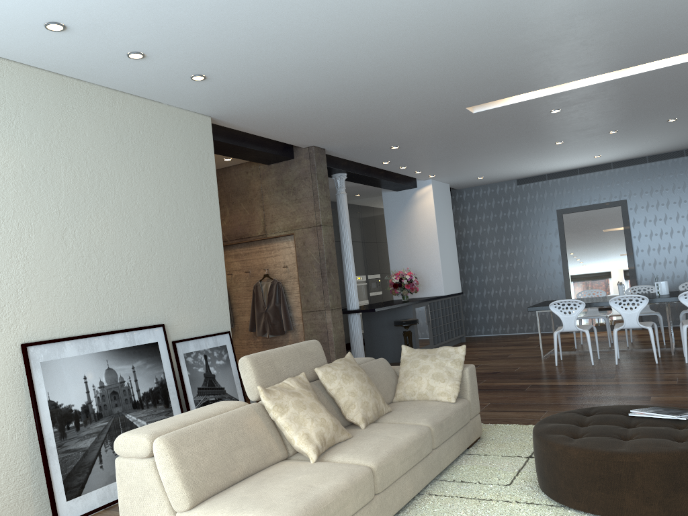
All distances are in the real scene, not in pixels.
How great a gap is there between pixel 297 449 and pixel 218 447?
458 millimetres

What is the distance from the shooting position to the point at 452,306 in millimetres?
10956

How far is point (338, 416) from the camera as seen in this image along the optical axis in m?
3.77

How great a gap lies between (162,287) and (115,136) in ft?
4.08

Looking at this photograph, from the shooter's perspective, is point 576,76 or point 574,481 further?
point 576,76

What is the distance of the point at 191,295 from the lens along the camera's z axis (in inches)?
201

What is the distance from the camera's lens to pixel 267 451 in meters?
3.13

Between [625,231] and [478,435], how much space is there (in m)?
7.51

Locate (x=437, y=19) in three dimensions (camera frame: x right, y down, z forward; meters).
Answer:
(0.62, -1.60, 4.00)

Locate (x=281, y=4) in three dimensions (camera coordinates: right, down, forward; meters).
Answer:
(-0.37, -1.51, 3.55)

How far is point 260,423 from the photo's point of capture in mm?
3215

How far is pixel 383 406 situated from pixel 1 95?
3.22 metres

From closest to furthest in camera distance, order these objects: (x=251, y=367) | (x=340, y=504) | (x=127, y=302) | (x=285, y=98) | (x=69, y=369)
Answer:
(x=340, y=504), (x=251, y=367), (x=69, y=369), (x=127, y=302), (x=285, y=98)

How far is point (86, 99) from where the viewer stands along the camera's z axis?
174 inches

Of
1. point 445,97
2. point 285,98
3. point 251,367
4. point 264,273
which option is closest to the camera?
point 251,367

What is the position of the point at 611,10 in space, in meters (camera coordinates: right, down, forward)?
(1.86, -1.72, 4.14)

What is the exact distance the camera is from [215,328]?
17.5 feet

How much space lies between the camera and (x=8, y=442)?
363cm

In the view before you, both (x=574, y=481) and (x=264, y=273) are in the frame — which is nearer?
(x=574, y=481)

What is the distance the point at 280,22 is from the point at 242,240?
420 centimetres

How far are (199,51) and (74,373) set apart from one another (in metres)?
2.35

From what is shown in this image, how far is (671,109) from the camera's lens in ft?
23.7

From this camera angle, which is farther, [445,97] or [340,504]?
[445,97]
